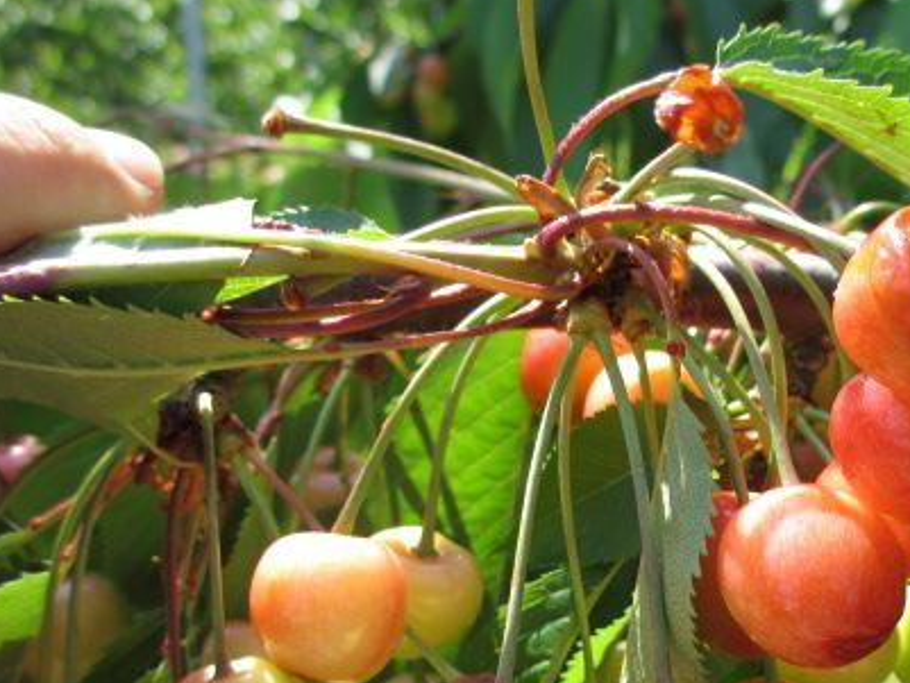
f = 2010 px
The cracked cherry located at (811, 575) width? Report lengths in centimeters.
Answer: I'd estimate 2.1 centimeters.
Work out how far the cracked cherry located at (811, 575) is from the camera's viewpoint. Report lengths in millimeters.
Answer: The camera is 216 millimeters from the cracked cherry located at (811, 575).
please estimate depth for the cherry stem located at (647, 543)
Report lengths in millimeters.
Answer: About 231 millimeters from the camera.
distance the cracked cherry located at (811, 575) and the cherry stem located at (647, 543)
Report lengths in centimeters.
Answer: ~2.4 centimeters
